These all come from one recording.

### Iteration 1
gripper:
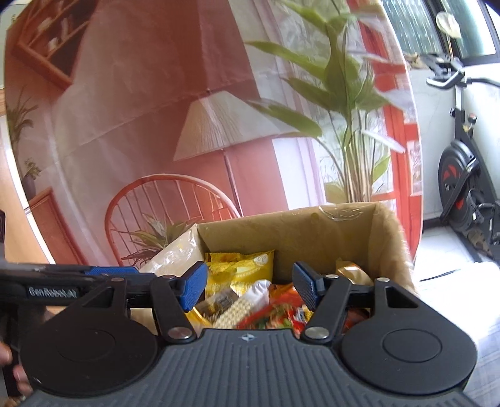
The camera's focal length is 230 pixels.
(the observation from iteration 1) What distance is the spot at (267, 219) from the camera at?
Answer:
13.2 inches.

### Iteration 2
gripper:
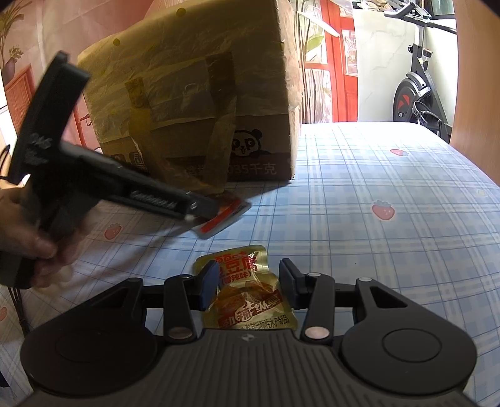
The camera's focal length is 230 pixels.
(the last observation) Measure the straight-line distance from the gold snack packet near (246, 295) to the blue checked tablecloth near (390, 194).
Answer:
7.6 inches.
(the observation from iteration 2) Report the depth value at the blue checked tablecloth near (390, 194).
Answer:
8.5 inches.
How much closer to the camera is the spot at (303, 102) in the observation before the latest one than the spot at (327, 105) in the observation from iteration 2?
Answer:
6.3 inches.
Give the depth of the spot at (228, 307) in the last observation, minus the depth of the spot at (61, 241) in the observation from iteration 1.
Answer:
-19.0 inches.
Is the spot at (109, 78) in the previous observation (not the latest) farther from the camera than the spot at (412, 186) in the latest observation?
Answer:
Yes.
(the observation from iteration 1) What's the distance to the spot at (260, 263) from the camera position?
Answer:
12.7 inches.
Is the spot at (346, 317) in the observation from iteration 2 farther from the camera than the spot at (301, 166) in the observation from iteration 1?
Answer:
No.
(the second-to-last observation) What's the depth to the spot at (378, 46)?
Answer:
15.2 inches.
